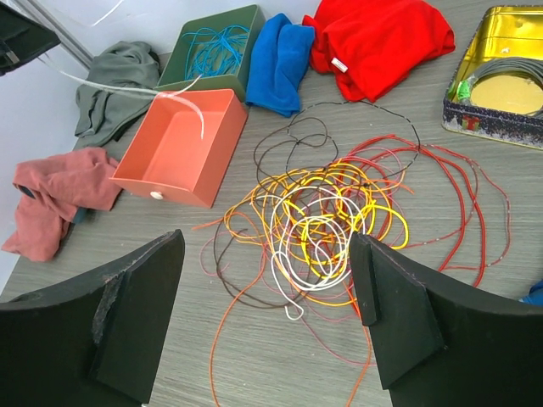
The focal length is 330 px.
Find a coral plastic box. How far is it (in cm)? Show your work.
Position in the image: (168, 164)
Endpoints: (159, 198), (201, 90)
Apparent span = √((201 − 159)² + (198 − 90)²) = 116 px
Actual span ≈ 20.8 cm
Distance from the camera = focal length × actual span / apparent span = 330 × 20.8 / 116 = 59.2 cm
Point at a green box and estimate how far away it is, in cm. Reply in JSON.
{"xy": [249, 16], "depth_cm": 66.6}
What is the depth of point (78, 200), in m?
0.599
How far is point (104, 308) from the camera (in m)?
0.082
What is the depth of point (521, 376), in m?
0.055
